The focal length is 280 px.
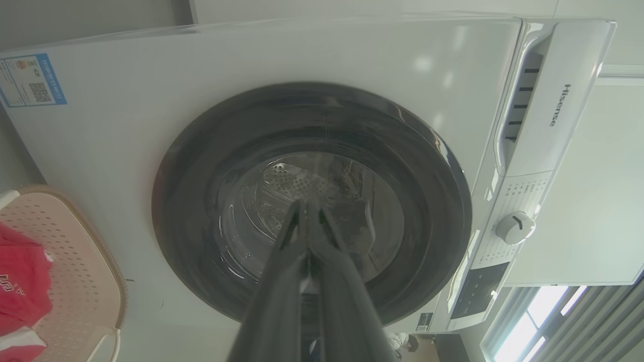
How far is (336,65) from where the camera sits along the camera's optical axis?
1.126 feet

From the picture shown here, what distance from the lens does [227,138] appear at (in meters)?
0.360

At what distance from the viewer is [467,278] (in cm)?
55.1

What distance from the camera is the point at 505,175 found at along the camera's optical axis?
1.478 feet

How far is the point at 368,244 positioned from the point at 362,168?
152mm

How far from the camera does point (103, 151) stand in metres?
0.412

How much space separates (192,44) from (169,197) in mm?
212

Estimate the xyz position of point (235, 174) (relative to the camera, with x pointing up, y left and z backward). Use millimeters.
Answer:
(9, 128, -411)

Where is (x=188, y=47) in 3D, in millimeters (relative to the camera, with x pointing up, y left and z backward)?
(164, 163, -337)

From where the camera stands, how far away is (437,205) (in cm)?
39.8

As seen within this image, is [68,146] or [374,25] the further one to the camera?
[68,146]

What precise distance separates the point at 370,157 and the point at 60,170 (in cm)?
50.1

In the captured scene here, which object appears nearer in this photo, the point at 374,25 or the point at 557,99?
the point at 374,25

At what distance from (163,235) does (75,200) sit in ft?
0.630

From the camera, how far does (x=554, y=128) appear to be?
422 millimetres

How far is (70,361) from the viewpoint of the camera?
0.401 metres

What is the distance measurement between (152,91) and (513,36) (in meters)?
0.462

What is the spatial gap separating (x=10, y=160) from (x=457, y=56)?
68.7 cm

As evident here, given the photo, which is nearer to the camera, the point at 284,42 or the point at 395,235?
the point at 284,42

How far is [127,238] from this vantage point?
0.507 metres

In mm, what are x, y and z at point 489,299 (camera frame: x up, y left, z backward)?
(-252, -355, -592)
